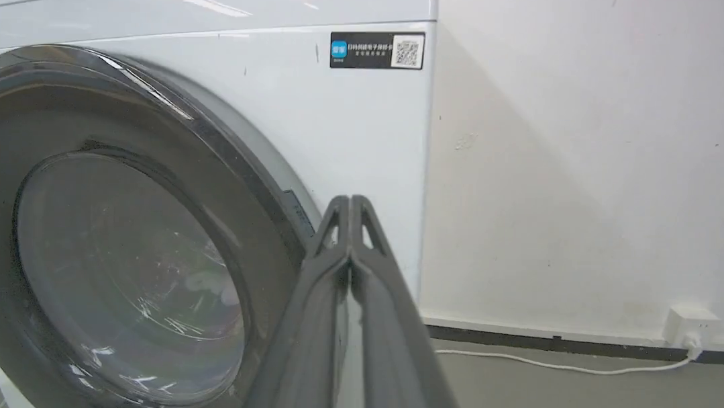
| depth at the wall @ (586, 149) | 28.5 inches |
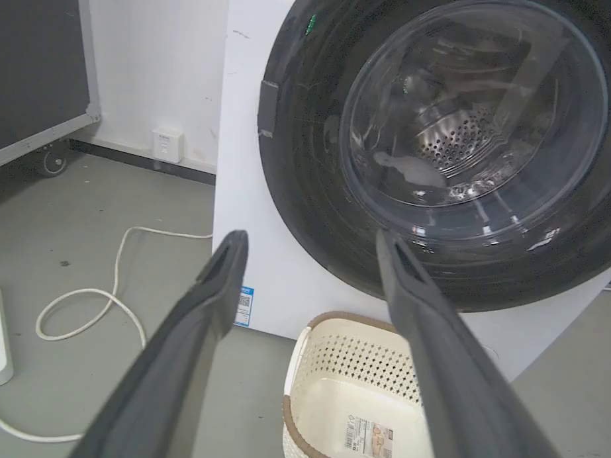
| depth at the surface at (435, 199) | 18.7 inches |
